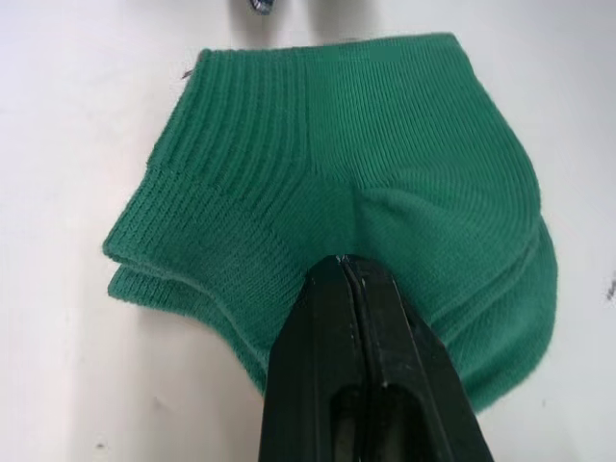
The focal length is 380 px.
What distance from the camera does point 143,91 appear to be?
15.1cm

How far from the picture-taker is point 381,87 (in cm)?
11.2

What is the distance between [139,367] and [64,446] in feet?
0.092

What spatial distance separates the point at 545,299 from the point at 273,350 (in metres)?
0.062

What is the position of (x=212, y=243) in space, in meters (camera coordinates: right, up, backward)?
(-0.021, -0.003, -0.084)

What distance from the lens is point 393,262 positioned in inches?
3.44

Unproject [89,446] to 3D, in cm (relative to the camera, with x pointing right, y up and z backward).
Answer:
(-6.1, -5.9, -10.4)

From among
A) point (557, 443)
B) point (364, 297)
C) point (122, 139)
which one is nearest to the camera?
point (364, 297)

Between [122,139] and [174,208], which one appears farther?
[122,139]

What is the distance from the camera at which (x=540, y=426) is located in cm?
9.8

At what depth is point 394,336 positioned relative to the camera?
0.063 m

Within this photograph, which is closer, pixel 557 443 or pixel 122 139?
pixel 557 443

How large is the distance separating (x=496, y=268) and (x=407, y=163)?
0.115 ft

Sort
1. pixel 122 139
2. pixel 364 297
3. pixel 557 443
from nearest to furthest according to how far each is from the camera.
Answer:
pixel 364 297 → pixel 557 443 → pixel 122 139

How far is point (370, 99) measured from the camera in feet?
0.364

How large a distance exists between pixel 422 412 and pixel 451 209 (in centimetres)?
5.0

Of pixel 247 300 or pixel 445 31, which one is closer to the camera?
pixel 247 300

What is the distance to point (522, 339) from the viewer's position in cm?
8.4

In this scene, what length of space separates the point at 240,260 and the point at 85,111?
0.111m

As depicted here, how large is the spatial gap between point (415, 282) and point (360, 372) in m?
0.031

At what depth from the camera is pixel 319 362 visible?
60mm

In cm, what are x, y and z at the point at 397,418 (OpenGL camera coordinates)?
(1.3, -2.8, -5.7)

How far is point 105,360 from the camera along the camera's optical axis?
11.1cm
